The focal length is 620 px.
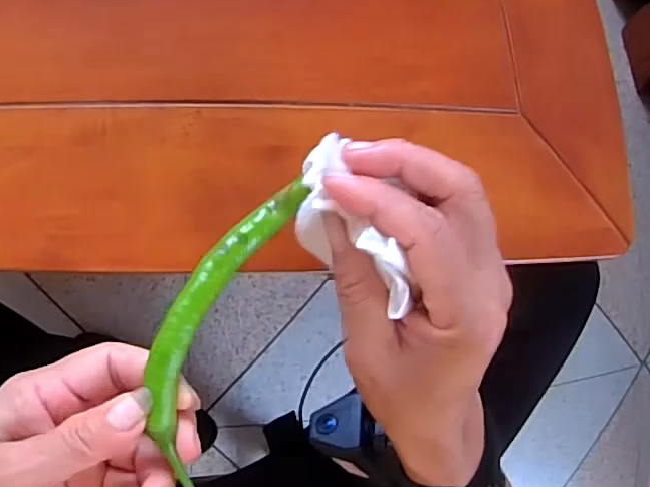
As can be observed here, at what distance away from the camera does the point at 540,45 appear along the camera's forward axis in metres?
0.365

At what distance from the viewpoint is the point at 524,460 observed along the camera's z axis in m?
0.962

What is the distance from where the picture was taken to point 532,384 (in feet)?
1.666

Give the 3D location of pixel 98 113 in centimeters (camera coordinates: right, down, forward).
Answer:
(-11.4, -6.6, 29.4)

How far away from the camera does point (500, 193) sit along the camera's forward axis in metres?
0.342

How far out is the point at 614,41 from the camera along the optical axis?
1.111 m

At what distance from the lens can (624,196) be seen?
0.371 metres

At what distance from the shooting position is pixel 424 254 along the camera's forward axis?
213 mm

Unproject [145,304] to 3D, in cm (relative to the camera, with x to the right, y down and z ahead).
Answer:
(-24.0, 8.5, 81.2)

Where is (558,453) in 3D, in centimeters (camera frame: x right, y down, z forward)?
(42.8, 36.3, 99.2)

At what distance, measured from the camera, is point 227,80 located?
1.030 ft

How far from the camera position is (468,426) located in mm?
269
